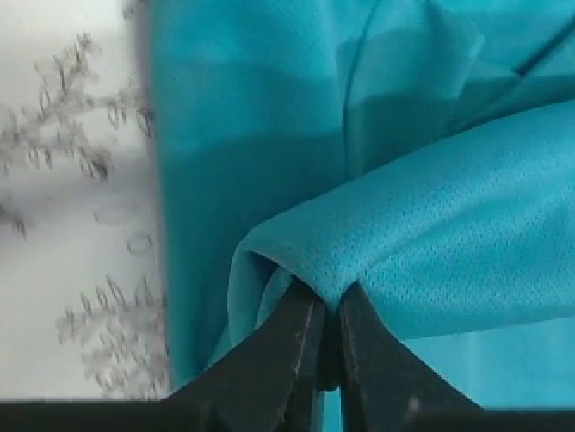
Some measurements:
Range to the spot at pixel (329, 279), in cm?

Approximately 13.3 cm.

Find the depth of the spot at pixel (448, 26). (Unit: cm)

I'd estimate 20.4 cm.

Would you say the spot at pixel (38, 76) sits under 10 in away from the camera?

Yep

